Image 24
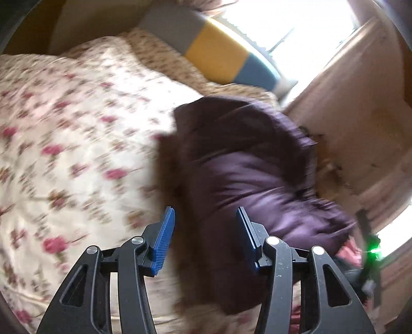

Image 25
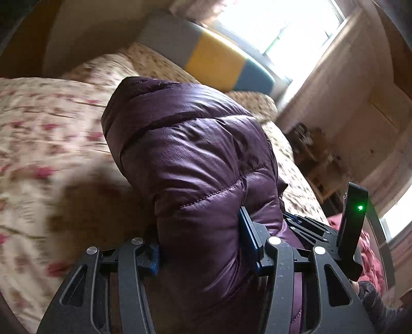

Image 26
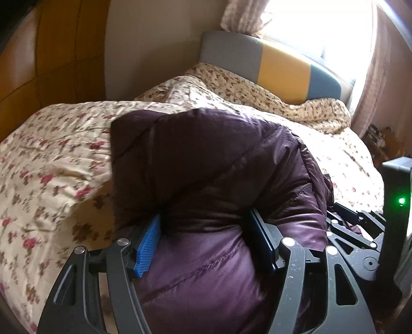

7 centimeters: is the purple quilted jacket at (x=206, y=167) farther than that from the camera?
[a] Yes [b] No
a
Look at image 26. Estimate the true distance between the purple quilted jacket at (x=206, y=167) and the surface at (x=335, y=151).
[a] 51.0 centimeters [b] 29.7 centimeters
a
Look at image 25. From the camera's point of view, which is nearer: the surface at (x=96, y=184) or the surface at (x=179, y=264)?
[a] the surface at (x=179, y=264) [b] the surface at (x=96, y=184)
a
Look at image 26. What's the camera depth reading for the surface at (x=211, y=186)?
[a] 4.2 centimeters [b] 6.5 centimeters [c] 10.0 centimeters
c
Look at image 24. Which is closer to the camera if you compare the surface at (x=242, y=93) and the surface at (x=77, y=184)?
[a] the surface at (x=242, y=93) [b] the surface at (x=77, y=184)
b
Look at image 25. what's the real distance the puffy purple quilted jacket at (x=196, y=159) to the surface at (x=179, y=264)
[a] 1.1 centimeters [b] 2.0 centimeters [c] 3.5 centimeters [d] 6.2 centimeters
d
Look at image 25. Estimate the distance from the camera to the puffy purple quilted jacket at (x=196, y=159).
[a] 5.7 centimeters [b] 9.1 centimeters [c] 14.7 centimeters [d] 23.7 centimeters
b
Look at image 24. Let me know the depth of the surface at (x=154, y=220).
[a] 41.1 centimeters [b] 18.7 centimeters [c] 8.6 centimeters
b
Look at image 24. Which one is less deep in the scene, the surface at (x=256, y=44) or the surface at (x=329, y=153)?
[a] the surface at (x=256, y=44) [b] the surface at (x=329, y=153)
a
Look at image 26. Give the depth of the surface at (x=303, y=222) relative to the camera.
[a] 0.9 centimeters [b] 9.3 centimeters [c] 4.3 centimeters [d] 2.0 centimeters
b
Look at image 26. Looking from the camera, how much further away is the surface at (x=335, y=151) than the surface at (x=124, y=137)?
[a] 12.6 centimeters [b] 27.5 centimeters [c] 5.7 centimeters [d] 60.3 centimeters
b
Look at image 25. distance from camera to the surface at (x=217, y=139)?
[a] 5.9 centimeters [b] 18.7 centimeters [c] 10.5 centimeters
c
